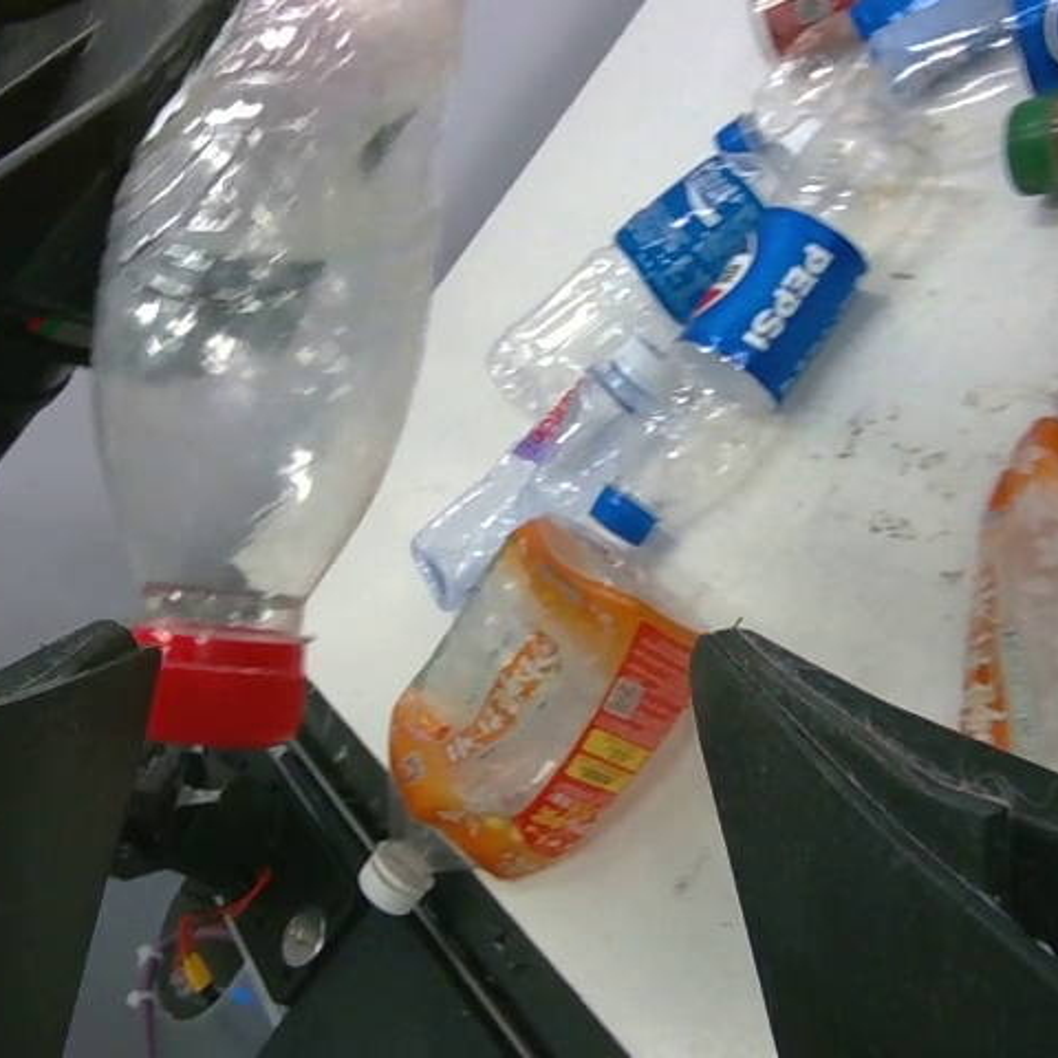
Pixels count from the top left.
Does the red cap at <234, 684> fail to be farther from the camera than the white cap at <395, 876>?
Yes

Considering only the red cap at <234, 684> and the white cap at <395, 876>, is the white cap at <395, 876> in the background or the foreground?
The background

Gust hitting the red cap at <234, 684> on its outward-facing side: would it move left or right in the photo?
Right

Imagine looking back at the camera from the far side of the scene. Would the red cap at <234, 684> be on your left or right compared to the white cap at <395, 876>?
Right

